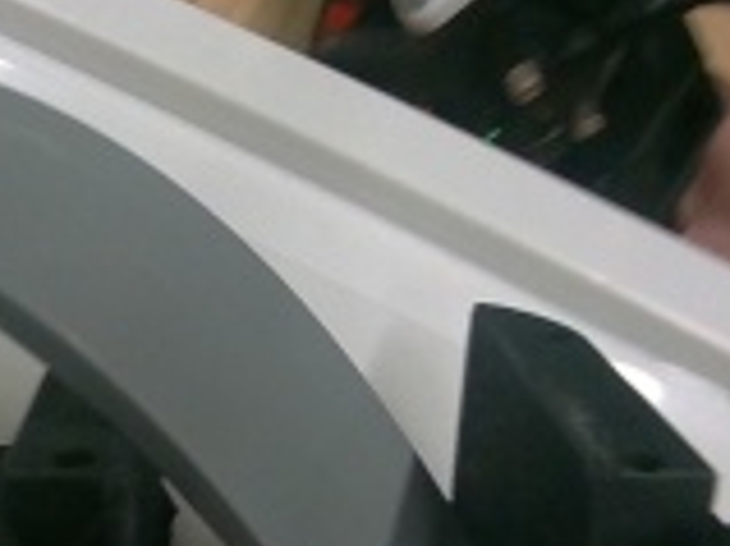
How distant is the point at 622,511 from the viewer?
0.256 ft

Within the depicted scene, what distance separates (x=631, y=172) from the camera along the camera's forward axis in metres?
0.23

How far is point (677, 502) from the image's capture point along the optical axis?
0.08 metres

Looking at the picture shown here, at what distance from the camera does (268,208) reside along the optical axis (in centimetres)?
17.9
